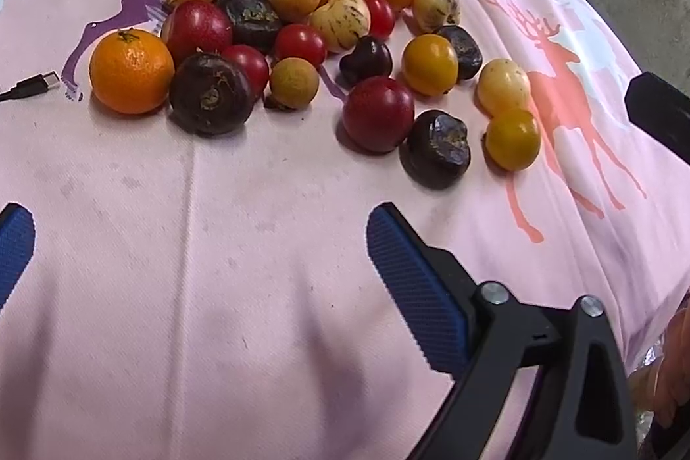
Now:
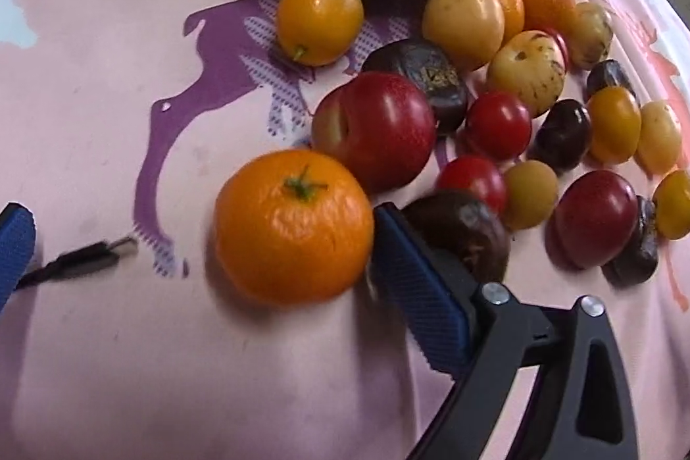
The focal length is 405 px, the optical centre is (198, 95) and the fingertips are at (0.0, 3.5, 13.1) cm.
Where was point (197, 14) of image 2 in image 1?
out of view
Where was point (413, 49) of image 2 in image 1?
out of view
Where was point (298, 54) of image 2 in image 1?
[171, 0]
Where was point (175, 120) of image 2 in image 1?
[97, 32]
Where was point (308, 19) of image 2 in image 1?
out of view
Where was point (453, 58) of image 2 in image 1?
[280, 9]
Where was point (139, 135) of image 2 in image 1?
[76, 38]
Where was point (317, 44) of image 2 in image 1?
out of view
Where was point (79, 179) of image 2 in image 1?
[39, 56]
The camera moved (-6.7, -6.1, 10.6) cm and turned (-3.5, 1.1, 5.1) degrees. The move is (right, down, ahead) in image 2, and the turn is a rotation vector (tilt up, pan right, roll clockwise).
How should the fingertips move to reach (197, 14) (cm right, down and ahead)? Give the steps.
In image 1: out of view, so can't triangulate
Estimated depth ≈ 18.9 cm
Right of the camera = (x - centre x) · depth / focal length = (197 - 198) · 18.9 / 405 = 0.0 cm
Down from the camera = (y - centre y) · depth / focal length = (14 - 95) · 18.9 / 405 = -3.8 cm
From the fingertips = (right, down, depth) - fingertips = (0.0, -3.8, 18.9) - (0.0, 3.5, 13.1) = (0.0, -7.3, 5.8) cm
Between the fingers? no
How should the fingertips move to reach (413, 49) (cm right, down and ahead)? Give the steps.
In image 1: out of view, so can't triangulate
Estimated depth ≈ 14.5 cm
Right of the camera ≈ 8.6 cm
Down from the camera ≈ -1.9 cm
From the fingertips = (right, down, depth) - fingertips = (8.6, -1.9, 14.5) - (0.0, 3.5, 13.1) = (8.6, -5.4, 1.4) cm
Between the fingers? no
